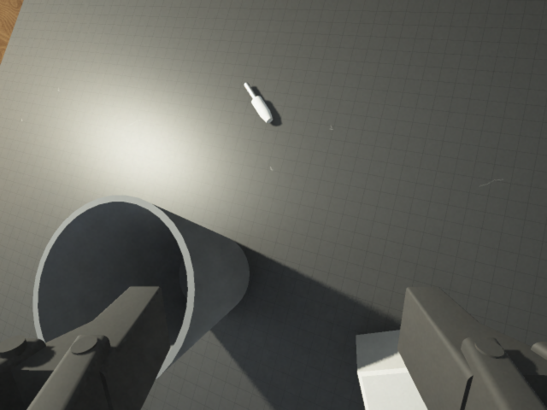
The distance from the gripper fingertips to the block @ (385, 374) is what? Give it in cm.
About 7.3 cm.
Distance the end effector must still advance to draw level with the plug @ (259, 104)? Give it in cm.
Approximately 16.3 cm.
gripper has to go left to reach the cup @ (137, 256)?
Yes
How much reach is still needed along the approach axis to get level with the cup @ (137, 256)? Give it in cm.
I'd say 9.2 cm.
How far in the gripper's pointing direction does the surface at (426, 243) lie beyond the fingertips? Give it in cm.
10.0 cm from the fingertips.
